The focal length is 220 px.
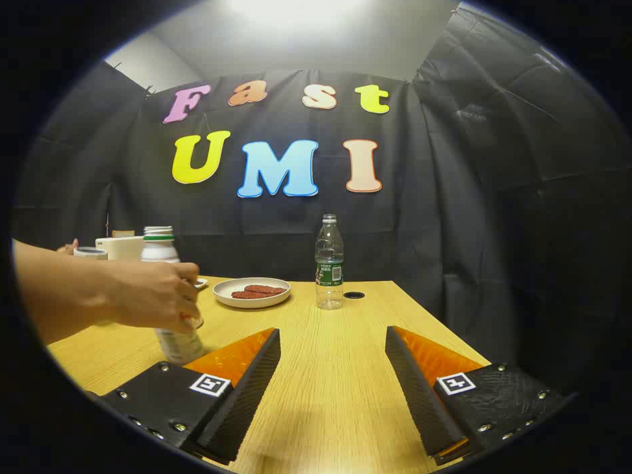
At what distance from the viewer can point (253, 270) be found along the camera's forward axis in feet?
3.033

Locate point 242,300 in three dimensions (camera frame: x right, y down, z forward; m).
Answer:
(-0.159, 0.152, 0.434)

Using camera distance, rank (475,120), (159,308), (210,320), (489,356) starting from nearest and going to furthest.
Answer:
(159,308) → (210,320) → (489,356) → (475,120)

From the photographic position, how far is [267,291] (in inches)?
20.87

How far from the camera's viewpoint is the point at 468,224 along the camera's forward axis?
68.7cm

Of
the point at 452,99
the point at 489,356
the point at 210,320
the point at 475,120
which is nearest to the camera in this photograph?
the point at 210,320

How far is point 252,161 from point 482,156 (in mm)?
982

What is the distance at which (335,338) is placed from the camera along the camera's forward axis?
1.020ft

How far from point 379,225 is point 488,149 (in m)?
0.599

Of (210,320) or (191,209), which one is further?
(191,209)

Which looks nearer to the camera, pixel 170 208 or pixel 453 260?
pixel 453 260

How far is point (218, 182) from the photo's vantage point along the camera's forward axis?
948 mm

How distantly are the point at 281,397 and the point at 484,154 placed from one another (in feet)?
3.203

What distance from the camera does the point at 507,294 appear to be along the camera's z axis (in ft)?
1.713

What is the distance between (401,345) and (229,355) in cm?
10.1

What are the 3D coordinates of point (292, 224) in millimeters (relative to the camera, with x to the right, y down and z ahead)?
(-98, -62, 924)

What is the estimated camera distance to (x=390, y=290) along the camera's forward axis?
1.904ft

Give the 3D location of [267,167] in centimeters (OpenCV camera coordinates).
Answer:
(-22.1, -35.7, 93.4)

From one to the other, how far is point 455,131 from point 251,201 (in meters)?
0.971

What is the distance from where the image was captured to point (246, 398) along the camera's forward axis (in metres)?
0.070

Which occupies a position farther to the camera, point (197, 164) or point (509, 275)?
point (197, 164)

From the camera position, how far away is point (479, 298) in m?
0.612

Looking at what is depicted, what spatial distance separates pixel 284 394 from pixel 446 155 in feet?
3.365
